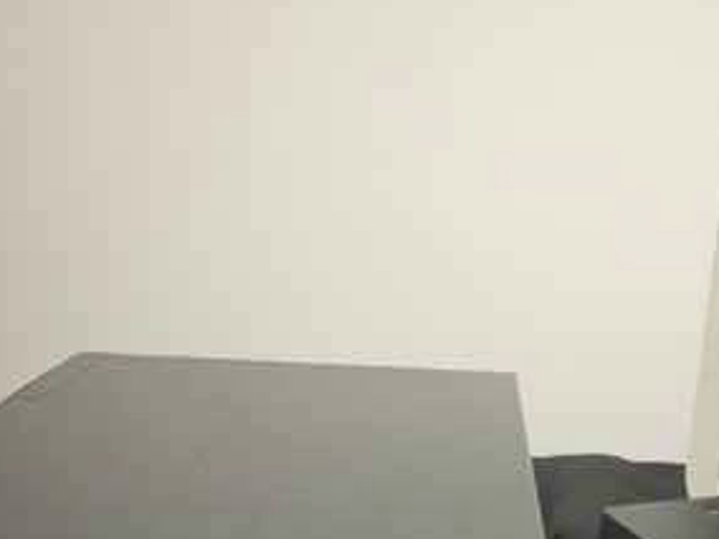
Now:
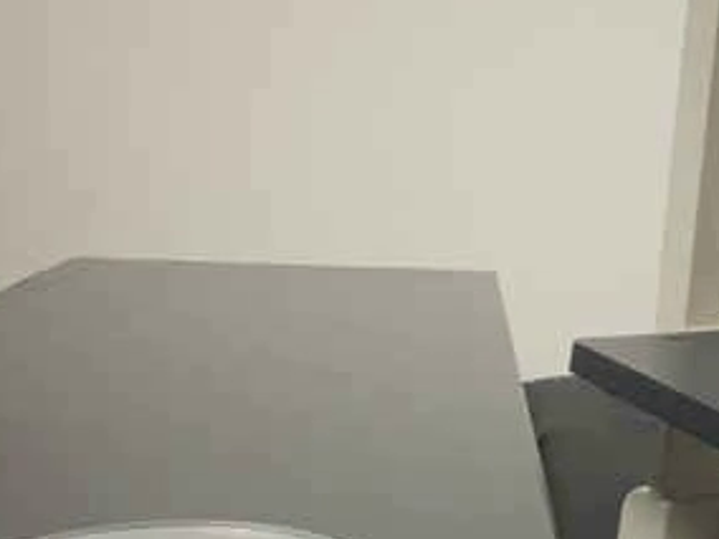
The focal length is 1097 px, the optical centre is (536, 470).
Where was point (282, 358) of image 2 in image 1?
[294, 501]
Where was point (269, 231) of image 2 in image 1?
[289, 304]
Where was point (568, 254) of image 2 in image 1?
[591, 333]
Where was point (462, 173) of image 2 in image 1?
[486, 250]
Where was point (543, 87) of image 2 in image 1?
[570, 167]
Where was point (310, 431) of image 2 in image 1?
out of view
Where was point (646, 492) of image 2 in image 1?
out of view
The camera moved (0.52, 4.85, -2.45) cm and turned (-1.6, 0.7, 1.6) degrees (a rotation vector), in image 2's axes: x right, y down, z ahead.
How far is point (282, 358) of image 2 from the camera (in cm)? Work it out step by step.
Match in image 1: (294, 501)
Lens distortion: small
Without the rotation = (294, 501) rotated by (1.6, -0.7, -1.6) degrees = (281, 477)
Disparity in y = 477 - 358 = 119 px
Pixels from centre = 477 - 470 = 7 px
Depth = (focal length · move down - pixels from centre · move ahead) / disparity = (1097 · 4.85 - 7 · (-2.45)) / 119 = (5320.45 - (-17.15)) / 119 = 5337.6 / 119 = 44.9 cm
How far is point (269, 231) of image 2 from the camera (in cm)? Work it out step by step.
Match in image 1: (289, 304)
Lens distortion: small
Without the rotation = (289, 304) rotated by (1.6, -0.7, -1.6) degrees = (269, 279)
Disparity in y = 279 - 231 = 48 px
Pixels from centre = 279 - 470 = -191 px
Depth = (focal length · move down - pixels from centre · move ahead) / disparity = (1097 · 4.85 - (-191) · (-2.45)) / 48 = (5320.45 - 467.95) / 48 = 4852.5 / 48 = 101.1 cm
